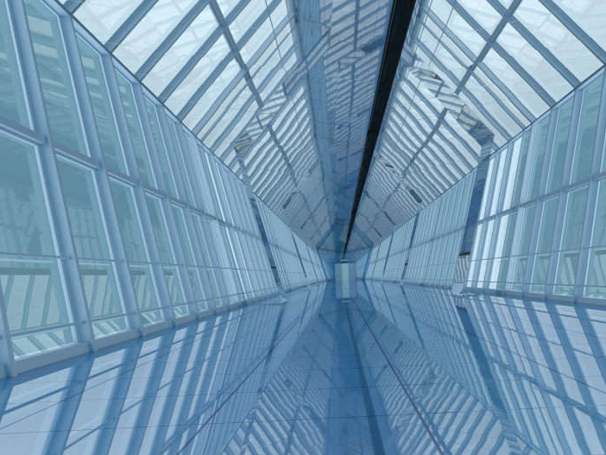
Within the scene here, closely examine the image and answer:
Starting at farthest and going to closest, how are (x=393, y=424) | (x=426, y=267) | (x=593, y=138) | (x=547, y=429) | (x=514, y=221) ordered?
(x=426, y=267)
(x=514, y=221)
(x=593, y=138)
(x=393, y=424)
(x=547, y=429)

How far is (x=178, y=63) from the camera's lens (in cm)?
1255

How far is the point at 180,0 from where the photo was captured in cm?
914

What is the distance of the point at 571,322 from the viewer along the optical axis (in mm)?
9124

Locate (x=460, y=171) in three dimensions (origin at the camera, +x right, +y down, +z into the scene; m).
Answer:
(6.21, -2.15, 29.09)

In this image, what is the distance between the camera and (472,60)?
1129 cm

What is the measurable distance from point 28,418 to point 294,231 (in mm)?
54857

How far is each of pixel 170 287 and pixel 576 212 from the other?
1673 cm

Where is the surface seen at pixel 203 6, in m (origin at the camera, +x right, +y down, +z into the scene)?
(-1.32, -2.81, 9.23)

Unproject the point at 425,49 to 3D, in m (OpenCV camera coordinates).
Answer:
(1.72, -2.45, 10.06)

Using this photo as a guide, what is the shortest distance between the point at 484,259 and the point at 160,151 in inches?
584

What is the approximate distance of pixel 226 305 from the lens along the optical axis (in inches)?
721

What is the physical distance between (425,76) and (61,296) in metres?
18.1

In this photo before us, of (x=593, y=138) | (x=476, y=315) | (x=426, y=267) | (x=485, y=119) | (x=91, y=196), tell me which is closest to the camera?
(x=476, y=315)

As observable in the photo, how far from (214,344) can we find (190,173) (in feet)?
34.8

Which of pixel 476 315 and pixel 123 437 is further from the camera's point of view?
pixel 476 315

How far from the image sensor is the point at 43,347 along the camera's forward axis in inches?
1054

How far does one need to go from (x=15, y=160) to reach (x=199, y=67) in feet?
65.6

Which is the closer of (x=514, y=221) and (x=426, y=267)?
(x=514, y=221)

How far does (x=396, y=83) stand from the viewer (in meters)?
11.7

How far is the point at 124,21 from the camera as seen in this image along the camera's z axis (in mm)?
10503

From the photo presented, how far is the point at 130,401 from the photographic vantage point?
4721mm

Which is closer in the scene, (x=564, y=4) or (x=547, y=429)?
(x=547, y=429)
